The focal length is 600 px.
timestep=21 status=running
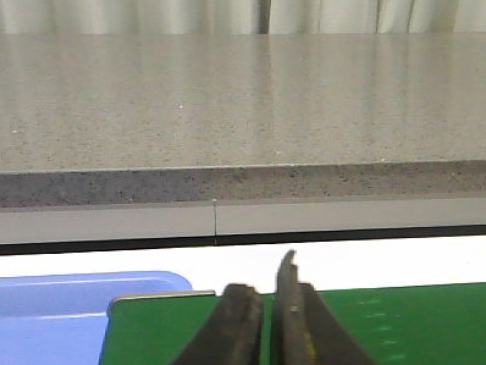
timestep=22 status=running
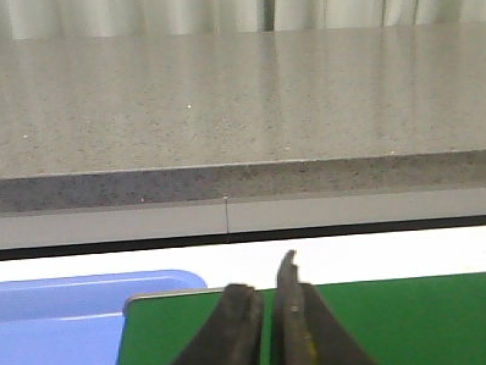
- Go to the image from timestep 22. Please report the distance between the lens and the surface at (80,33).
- The surface at (80,33) sits about 1151 mm away.
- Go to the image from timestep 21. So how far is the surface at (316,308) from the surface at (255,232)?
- I get 542 mm.
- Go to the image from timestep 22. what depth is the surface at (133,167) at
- About 609 mm from the camera.
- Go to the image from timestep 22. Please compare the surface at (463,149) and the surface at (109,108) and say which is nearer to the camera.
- The surface at (463,149) is the nearer one.
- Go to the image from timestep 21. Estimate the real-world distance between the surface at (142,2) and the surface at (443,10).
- About 587 mm, straight-line.
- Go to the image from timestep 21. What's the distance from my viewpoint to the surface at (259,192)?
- I'd say 620 mm.
